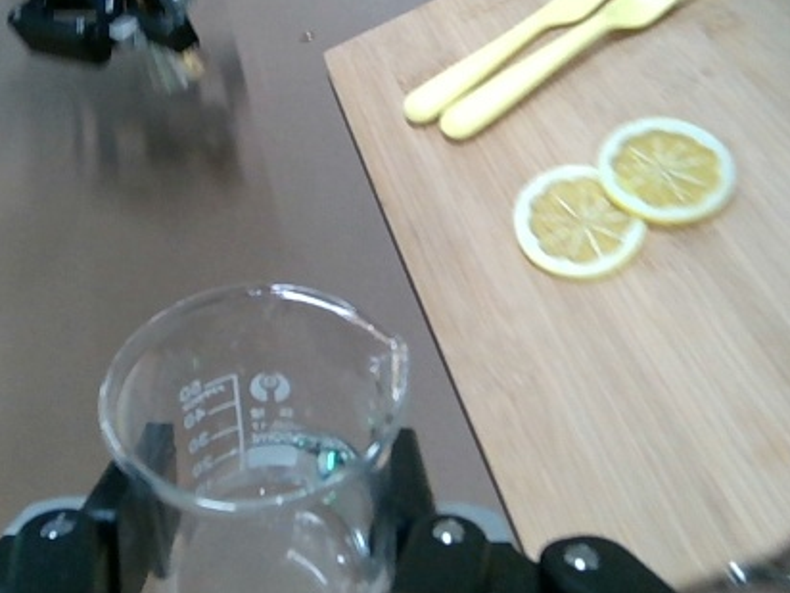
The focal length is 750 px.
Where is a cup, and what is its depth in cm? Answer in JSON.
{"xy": [252, 405], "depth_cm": 16.0}
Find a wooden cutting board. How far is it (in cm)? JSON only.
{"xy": [691, 405], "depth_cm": 28.3}
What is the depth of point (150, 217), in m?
0.456
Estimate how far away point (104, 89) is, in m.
0.541
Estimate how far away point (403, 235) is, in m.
0.368
